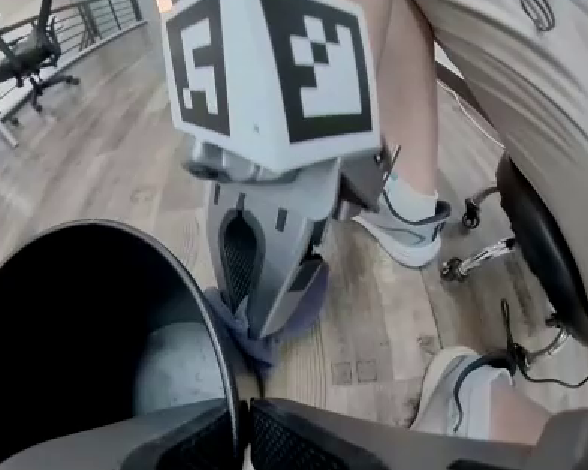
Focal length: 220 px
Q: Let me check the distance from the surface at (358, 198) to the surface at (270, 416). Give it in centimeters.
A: Estimated: 11.3 cm.
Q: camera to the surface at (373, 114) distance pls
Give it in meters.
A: I'd say 0.101 m.
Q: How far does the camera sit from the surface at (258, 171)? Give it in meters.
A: The surface at (258, 171) sits about 0.112 m away.
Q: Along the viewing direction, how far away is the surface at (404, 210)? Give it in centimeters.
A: 35.3 cm or so.
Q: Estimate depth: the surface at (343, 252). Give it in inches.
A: The depth is 15.8 in.
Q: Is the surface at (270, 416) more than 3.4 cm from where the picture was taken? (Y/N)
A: Y
